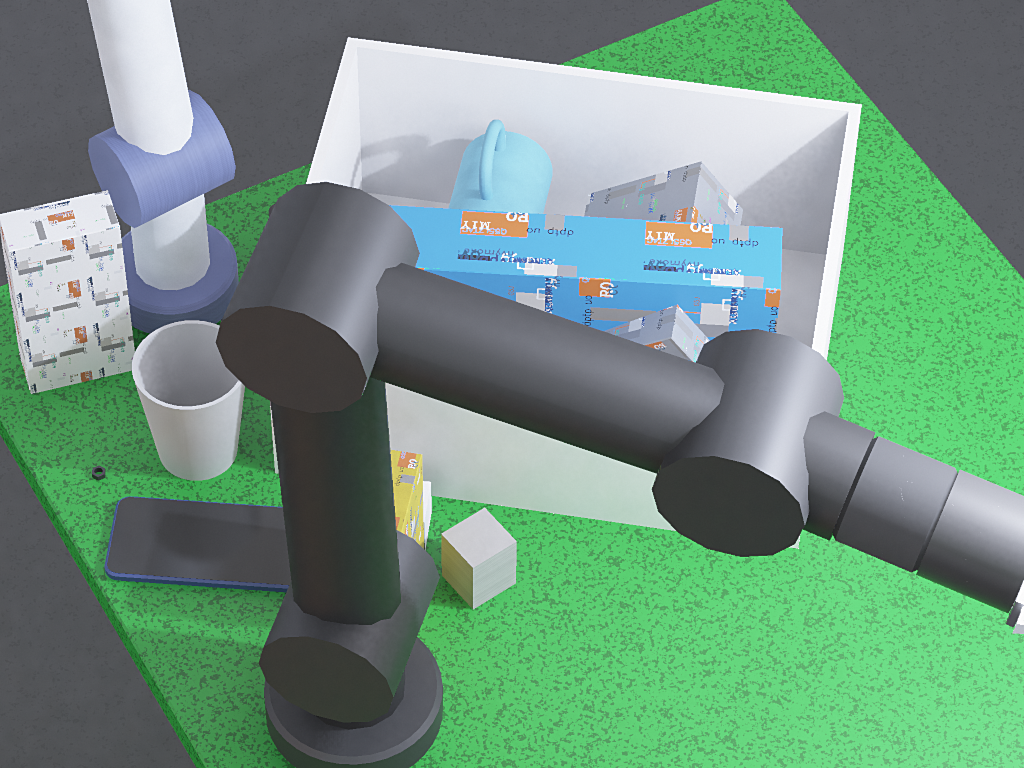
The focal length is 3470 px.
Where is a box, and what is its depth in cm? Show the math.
Pixel: (68, 291)
Opposite edges: (11, 301), (126, 282)
Size in the image = √((126 - 11)² + (301 - 282)²) = 117 px
Actual size ≈ 8.8 cm
Distance from the camera = focal length × actual size / size in the image = 3470 × 8.8 / 117 = 261.0 cm
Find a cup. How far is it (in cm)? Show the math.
Pixel: (189, 399)
Opposite edges: (169, 324), (219, 474)
Size in the image = √((219 - 169)² + (474 - 324)²) = 158 px
Actual size ≈ 12.3 cm
Distance from the camera = focal length × actual size / size in the image = 3470 × 12.3 / 158 = 270.1 cm
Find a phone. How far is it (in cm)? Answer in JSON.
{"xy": [199, 544], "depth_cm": 258.1}
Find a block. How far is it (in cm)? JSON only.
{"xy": [478, 558], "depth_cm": 252.1}
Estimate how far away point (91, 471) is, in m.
2.634
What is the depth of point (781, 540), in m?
2.148
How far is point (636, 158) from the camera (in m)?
2.725
